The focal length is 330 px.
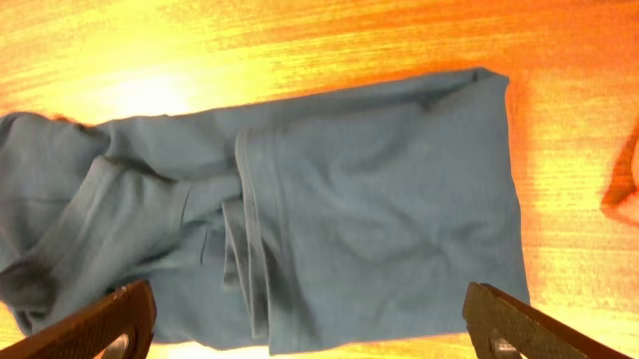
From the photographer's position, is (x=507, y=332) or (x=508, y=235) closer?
(x=507, y=332)

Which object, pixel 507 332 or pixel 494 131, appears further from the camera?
pixel 494 131

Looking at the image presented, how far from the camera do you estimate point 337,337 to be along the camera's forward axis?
0.26 metres

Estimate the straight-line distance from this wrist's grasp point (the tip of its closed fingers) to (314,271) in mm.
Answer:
167

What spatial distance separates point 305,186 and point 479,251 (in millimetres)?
137

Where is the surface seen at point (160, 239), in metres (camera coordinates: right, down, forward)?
(-0.139, 0.055, 0.287)

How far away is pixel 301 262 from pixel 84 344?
0.20m

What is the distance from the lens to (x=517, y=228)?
9.04 inches

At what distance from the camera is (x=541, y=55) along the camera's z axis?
9.20 inches

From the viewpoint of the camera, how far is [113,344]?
3.08 inches

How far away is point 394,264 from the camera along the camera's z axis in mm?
249

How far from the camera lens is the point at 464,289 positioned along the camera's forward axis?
0.778ft

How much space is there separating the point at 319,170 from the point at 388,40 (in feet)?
0.39

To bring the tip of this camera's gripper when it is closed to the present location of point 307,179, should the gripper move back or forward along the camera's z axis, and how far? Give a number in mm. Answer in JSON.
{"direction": "forward", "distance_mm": 152}

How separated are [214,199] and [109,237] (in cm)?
11.0

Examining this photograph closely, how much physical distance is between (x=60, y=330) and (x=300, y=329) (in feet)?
0.71

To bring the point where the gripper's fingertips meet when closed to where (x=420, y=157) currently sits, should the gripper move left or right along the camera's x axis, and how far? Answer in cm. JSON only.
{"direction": "right", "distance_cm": 7.5}

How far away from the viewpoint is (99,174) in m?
0.29

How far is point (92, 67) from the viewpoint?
0.32 metres

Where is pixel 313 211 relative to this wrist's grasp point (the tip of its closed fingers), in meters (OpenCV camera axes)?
(-0.003, -0.009, 0.158)

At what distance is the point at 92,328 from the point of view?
0.07 meters

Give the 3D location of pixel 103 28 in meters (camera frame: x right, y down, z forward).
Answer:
(-0.211, -0.149, 0.318)

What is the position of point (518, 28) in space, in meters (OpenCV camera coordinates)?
(0.149, -0.111, 0.237)

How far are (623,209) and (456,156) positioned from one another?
0.12 metres
